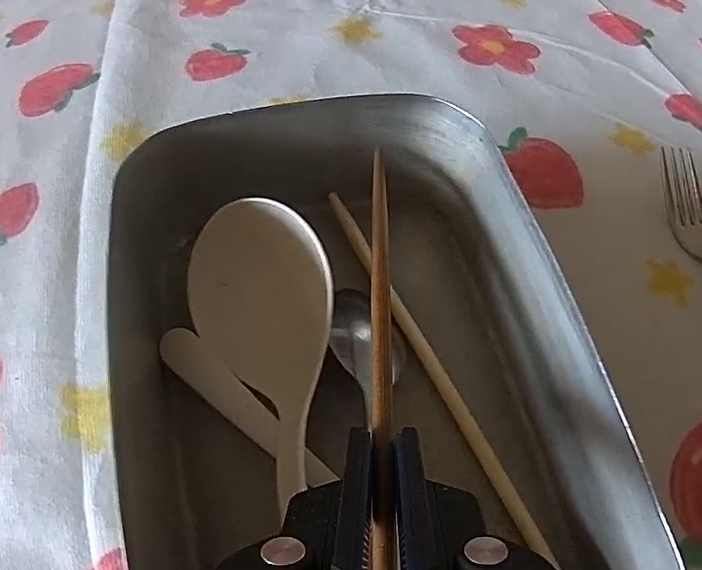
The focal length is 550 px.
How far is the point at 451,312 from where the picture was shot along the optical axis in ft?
0.640

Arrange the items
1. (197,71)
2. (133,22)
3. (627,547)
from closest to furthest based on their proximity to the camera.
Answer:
(627,547), (197,71), (133,22)

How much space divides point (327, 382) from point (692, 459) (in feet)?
0.452

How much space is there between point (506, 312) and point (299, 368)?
0.076 m

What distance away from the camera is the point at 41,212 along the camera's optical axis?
218 millimetres

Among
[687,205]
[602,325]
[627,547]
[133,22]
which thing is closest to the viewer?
[627,547]

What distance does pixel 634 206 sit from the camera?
0.756ft

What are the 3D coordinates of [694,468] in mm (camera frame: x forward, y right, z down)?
(162, 126, 67)

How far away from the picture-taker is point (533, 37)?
12.12 inches

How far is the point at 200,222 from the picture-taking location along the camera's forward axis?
19.6cm

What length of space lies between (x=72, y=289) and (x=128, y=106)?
11.2 centimetres

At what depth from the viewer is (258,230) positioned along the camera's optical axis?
0.172 meters

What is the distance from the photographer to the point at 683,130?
268 millimetres

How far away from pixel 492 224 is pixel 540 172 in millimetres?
80

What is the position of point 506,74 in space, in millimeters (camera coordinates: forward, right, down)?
(281, 85, -119)

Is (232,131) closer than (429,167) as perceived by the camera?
Yes

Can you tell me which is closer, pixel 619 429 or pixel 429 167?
pixel 619 429

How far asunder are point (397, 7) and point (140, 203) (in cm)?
23.7

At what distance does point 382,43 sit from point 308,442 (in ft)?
0.749

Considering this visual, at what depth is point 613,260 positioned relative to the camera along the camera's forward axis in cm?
21.2

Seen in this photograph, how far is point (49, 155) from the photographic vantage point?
0.239m

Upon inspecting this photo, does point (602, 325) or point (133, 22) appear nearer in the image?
point (602, 325)

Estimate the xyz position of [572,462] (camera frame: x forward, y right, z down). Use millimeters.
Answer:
(149, 67, 54)
